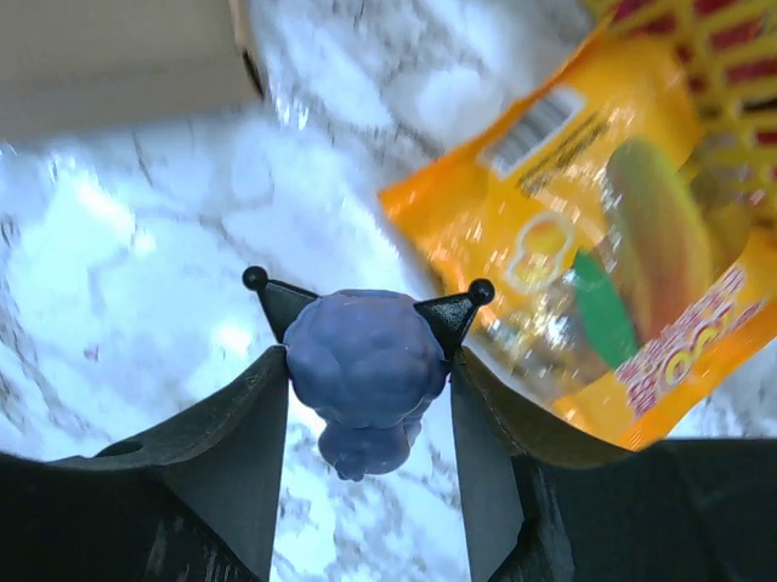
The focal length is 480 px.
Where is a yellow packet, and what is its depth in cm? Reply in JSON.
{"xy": [629, 269], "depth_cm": 19.6}
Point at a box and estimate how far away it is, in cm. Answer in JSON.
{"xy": [85, 63], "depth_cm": 21.5}
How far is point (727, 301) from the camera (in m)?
0.207
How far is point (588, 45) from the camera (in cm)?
20.3
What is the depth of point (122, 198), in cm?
22.8
